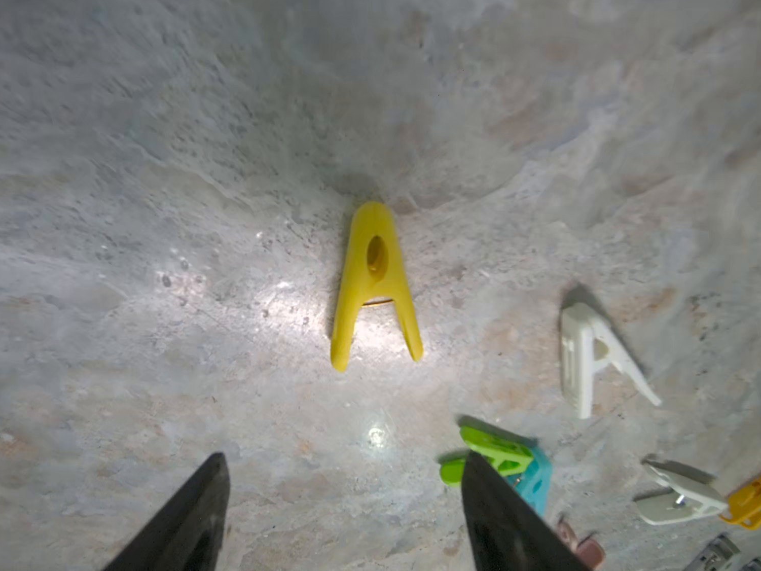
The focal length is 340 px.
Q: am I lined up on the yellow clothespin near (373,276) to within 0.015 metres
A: No
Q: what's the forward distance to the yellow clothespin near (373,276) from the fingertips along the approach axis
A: Approx. 0.039 metres
